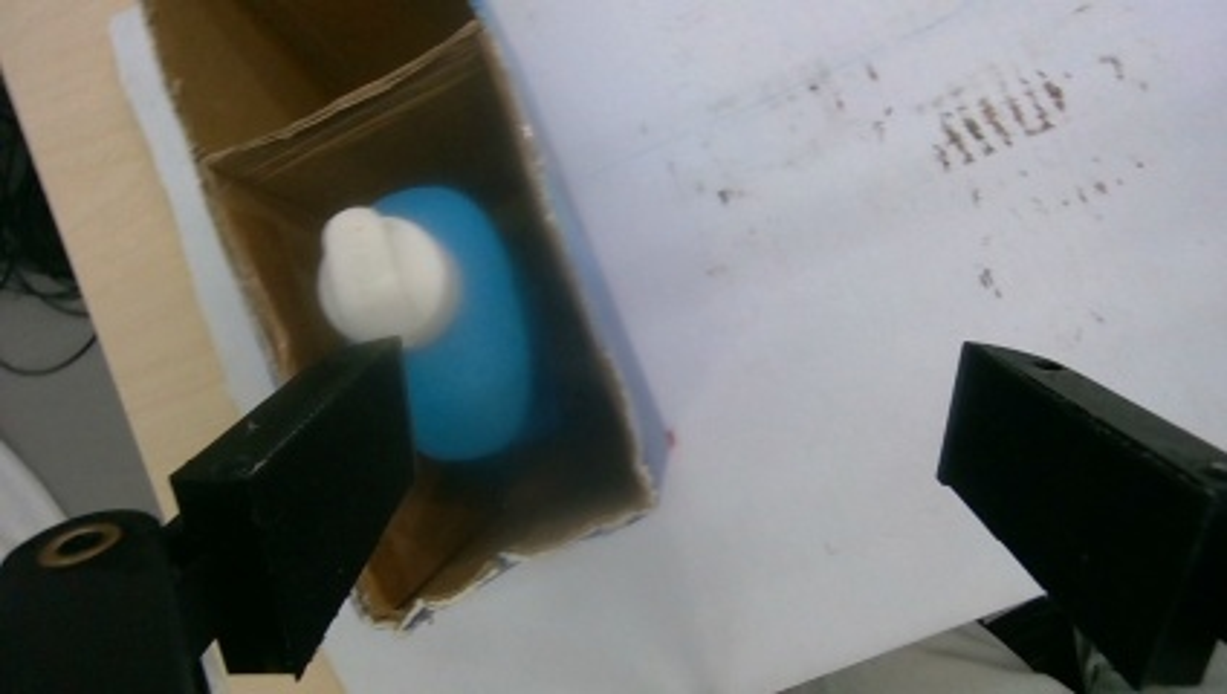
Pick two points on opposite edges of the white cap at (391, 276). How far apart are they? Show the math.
Actual size ≈ 3.1 cm
Edge pixels: (319, 271), (454, 282)
Size in pixels = √((454 − 319)² + (282 − 271)²) = 135 px
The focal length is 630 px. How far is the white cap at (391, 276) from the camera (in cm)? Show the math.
Distance from the camera = focal length × actual size / size in pixels = 630 × 3.1 / 135 = 14.5 cm
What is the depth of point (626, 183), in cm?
34.1
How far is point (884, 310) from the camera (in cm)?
32.8
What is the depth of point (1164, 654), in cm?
6.4
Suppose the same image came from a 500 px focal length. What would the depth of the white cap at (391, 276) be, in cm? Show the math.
Distance from the camera = focal length × actual size / size in pixels = 500 × 3.1 / 135 = 11.5 cm
